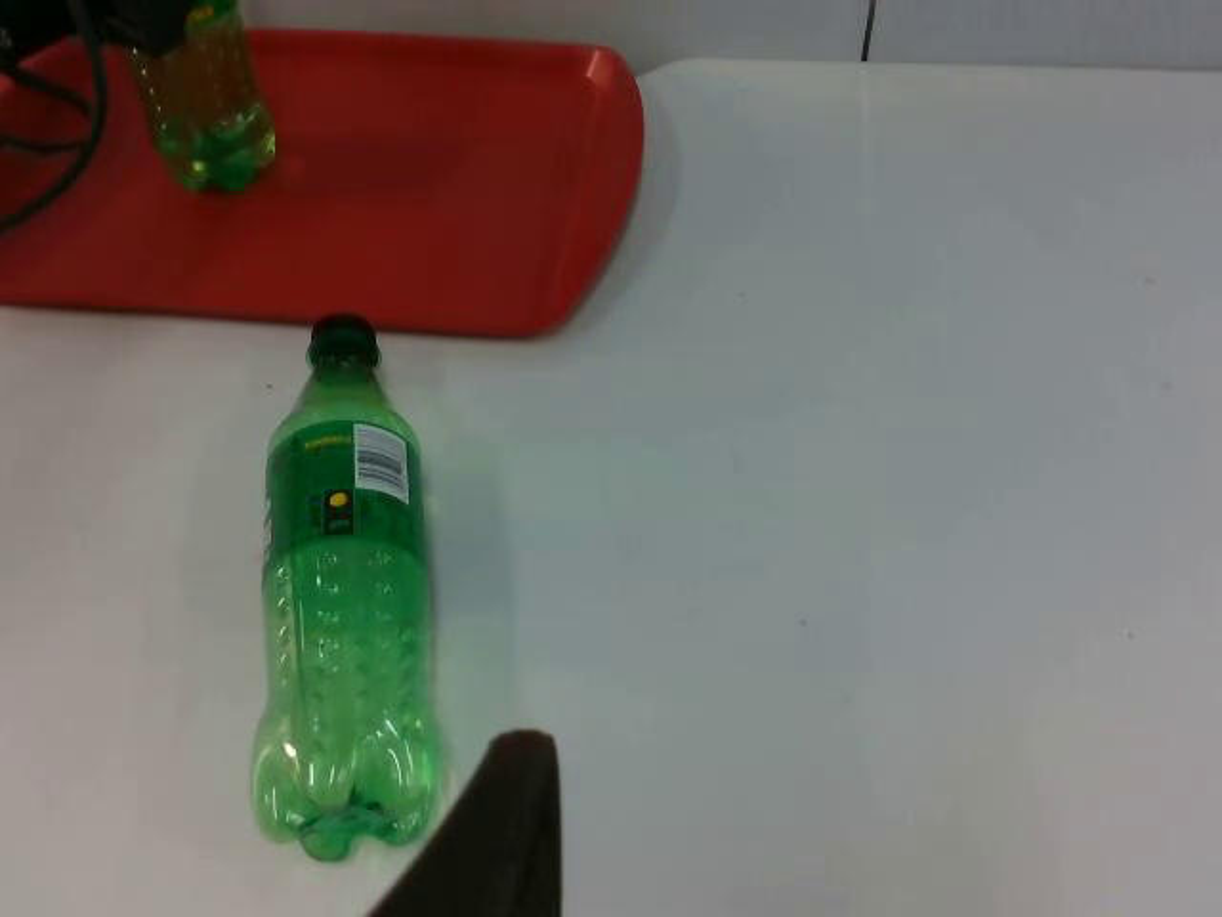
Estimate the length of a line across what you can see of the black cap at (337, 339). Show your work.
Actual size ≈ 2.8 cm
Edge pixels: (312, 338), (375, 342)
Size in the image = sqrt((375 - 312)^2 + (342 - 338)^2) = 63 px
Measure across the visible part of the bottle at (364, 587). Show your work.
Actual size ≈ 5.9 cm
Edge pixels: (264, 587), (428, 587)
Size in the image = 428 - 264 = 164 px
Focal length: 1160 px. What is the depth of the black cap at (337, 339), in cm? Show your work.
Depth = focal length * actual size / size in the image = 1160 * 2.8 / 63 = 51.6 cm
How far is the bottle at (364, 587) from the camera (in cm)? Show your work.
Depth = focal length * actual size / size in the image = 1160 * 5.9 / 164 = 41.7 cm
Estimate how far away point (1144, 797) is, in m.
0.41
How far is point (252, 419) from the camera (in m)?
0.54
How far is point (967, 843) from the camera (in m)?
0.41
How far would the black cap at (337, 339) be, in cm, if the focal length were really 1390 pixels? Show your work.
Depth = focal length * actual size / size in the image = 1390 * 2.8 / 63 = 61.8 cm
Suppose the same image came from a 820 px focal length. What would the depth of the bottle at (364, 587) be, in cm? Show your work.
Depth = focal length * actual size / size in the image = 820 * 5.9 / 164 = 29.5 cm
